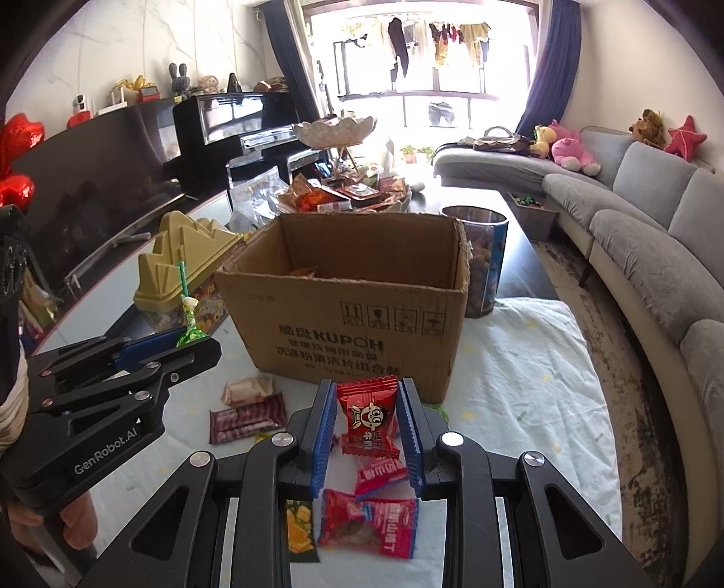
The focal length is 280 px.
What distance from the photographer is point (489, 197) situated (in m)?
0.833

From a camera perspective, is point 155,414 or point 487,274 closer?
point 155,414

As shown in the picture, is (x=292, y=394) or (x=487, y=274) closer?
(x=292, y=394)

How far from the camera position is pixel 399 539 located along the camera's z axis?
166 mm

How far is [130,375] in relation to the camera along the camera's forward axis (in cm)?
8.1

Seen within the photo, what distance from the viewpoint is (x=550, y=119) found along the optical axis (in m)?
1.660

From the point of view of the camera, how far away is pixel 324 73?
275.4 cm

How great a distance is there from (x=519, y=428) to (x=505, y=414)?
23 millimetres

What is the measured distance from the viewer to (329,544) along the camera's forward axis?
173 millimetres

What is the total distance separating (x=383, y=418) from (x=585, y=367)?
0.329m

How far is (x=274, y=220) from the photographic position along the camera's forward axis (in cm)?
33.2

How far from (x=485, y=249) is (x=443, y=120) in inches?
161.02

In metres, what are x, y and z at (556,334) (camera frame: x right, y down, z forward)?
(0.267, 0.033, 0.326)

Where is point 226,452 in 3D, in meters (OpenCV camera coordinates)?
(-0.150, 0.152, 0.245)

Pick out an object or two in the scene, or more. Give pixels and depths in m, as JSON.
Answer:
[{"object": "open cardboard box", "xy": [353, 317], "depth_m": 0.221}, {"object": "red candy packet", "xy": [369, 414], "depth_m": 0.116}]

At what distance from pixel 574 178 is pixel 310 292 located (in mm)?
1801

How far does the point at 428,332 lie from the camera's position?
0.692 ft

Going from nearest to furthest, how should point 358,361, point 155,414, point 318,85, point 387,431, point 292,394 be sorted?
1. point 155,414
2. point 387,431
3. point 358,361
4. point 292,394
5. point 318,85
